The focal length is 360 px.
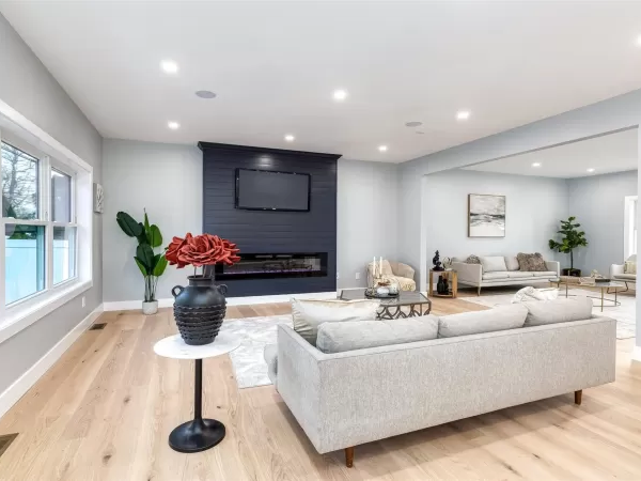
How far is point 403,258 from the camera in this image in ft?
23.5

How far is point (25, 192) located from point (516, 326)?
157 inches

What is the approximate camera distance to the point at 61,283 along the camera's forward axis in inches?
149

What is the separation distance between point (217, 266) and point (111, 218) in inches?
68.7

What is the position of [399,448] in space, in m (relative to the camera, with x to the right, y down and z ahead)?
(0.44, 1.18, 2.04)

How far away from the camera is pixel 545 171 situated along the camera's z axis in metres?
8.12

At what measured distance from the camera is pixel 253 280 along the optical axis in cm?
595

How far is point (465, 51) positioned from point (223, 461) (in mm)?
3242

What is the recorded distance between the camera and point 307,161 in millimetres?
6265

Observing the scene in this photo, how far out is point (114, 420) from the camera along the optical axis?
2.24 meters

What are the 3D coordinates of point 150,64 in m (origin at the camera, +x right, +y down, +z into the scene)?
(-1.44, -1.48, 2.95)

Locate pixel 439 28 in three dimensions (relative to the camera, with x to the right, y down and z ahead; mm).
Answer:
(813, -1457, 2478)

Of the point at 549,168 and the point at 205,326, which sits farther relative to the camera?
the point at 549,168

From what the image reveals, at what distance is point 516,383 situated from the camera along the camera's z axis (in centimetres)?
224

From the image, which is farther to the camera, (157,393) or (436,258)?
(436,258)

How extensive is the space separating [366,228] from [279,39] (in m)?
4.83

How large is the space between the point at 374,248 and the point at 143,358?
190 inches

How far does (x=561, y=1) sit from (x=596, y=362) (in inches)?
93.5

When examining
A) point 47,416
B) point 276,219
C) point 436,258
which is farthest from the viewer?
point 436,258

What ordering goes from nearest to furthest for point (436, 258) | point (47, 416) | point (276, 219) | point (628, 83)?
point (47, 416) < point (628, 83) < point (276, 219) < point (436, 258)

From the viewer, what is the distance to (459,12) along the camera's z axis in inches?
90.5

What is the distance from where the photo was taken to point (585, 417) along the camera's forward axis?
2.42m
